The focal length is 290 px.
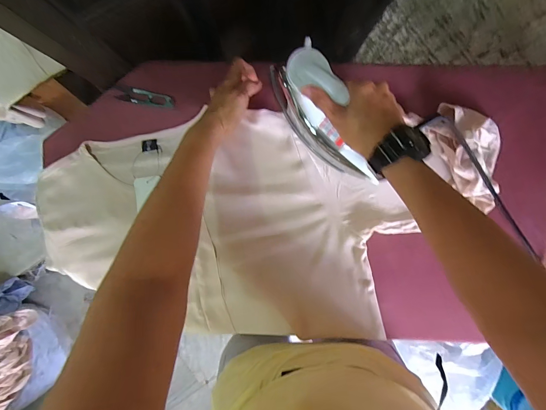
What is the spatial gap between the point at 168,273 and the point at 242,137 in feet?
0.886

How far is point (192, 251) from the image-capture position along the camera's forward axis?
1.107 feet

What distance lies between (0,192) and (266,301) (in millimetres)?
1079

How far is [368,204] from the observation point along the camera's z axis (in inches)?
18.91

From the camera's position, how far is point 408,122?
46.0cm

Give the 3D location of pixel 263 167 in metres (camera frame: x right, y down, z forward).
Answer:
(-0.015, -0.063, 0.495)

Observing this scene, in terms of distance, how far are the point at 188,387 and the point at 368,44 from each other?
155.7 centimetres

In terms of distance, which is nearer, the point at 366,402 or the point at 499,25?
the point at 366,402

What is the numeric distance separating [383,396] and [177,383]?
1.280 metres

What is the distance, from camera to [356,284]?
0.501 m

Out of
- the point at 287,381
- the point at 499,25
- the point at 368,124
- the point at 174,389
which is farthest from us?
the point at 174,389

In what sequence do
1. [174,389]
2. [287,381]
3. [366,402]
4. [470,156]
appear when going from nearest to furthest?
[366,402], [287,381], [470,156], [174,389]

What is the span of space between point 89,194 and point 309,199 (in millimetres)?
370

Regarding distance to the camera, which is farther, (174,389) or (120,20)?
(174,389)

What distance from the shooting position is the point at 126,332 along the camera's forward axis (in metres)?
0.233

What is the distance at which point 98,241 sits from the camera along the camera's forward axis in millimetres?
498

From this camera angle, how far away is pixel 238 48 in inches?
32.64

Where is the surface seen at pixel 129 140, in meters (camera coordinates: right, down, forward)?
(-0.243, -0.108, 0.496)

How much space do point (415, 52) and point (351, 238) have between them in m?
0.674

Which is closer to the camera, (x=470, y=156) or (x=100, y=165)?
(x=470, y=156)

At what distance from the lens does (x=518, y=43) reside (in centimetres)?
59.5

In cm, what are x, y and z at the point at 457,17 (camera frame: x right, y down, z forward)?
(42.2, -43.0, 67.4)

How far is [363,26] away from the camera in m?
0.930
